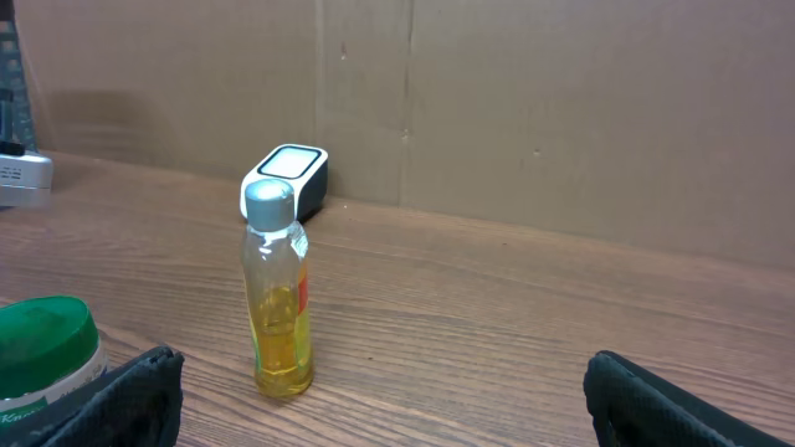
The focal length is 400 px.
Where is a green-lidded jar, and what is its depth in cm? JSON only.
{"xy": [54, 358], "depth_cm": 22.8}
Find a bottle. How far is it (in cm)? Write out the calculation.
Position in the image: (275, 240)
Edges: (246, 289), (306, 286)
Apparent size = √((306 - 246)² + (289 - 286)²) = 60 px
Actual size ≈ 4.0 cm
Distance = focal length · actual size / apparent size = 400 · 4.0 / 60 = 26.7 cm
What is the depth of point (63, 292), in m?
0.41
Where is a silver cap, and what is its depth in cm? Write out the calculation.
Position in the image: (268, 193)
Edges: (268, 179), (272, 229)
Apparent size = √((272 - 268)² + (229 - 179)²) = 50 px
Actual size ≈ 3.3 cm
Distance = focal length · actual size / apparent size = 400 · 3.3 / 50 = 26.4 cm
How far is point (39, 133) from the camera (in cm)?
83.3
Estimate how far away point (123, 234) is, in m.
0.52
